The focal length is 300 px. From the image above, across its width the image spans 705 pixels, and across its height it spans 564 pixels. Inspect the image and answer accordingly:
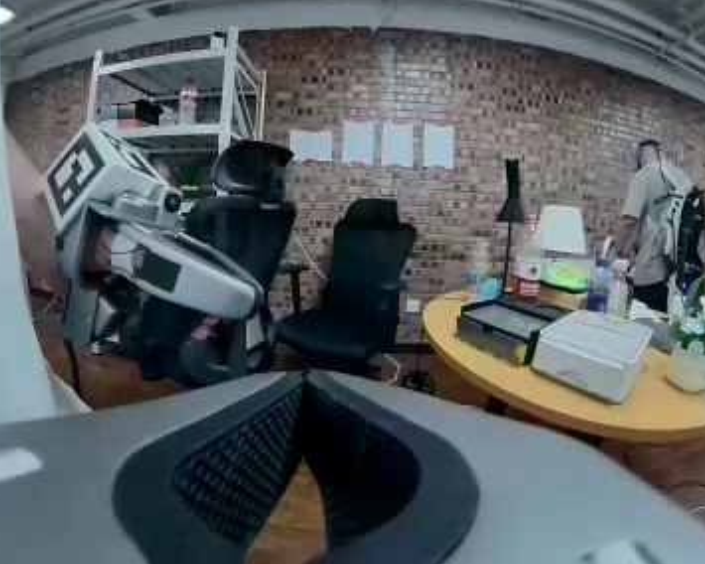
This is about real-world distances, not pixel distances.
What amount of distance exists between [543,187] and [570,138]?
471 mm

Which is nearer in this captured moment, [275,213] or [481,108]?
[275,213]

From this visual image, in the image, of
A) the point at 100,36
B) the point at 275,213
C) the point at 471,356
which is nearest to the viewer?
the point at 471,356

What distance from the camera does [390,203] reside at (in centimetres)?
169.6

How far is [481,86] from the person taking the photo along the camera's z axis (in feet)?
5.966

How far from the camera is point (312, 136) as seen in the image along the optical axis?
1.893 meters

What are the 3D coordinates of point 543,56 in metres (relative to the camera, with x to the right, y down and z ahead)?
(1.528, -1.616, 1.751)

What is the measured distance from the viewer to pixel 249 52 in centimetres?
171.6

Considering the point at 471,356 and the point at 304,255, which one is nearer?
the point at 471,356

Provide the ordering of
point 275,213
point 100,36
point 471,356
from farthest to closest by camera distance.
point 100,36 → point 275,213 → point 471,356

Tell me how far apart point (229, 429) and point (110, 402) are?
1.852 metres

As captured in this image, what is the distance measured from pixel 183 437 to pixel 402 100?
2.225 m

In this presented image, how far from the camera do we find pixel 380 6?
5.426ft

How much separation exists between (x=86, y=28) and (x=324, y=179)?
9.139 ft

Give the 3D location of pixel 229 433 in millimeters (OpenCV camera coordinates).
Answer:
(-31, 41, 74)

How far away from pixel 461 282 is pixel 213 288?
2178mm

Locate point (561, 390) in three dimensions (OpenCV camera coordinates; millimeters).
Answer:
(411, 222, 548)

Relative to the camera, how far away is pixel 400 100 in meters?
1.846

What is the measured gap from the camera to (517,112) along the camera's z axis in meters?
1.867

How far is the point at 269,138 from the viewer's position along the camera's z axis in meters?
1.884

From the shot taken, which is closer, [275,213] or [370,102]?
[275,213]

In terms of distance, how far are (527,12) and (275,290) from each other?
2.913 meters

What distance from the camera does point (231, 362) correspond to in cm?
98.5
